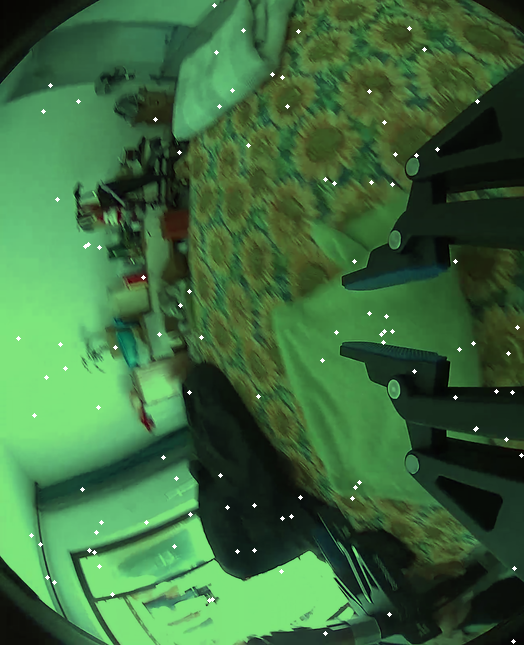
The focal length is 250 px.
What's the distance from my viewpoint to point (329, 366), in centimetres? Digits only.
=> 22.4
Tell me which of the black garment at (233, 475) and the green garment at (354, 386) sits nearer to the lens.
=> green garment
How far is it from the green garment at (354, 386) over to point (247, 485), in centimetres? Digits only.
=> 26.3
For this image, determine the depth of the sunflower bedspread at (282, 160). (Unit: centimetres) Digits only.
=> 23.0
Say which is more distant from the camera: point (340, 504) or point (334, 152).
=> point (340, 504)
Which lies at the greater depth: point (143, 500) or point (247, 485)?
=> point (143, 500)
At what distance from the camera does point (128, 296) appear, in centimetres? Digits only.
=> 167.6
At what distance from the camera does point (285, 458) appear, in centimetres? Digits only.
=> 33.6
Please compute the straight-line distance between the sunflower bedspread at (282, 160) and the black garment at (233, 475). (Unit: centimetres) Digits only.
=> 44.4
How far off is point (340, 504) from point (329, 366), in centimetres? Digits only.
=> 22.1
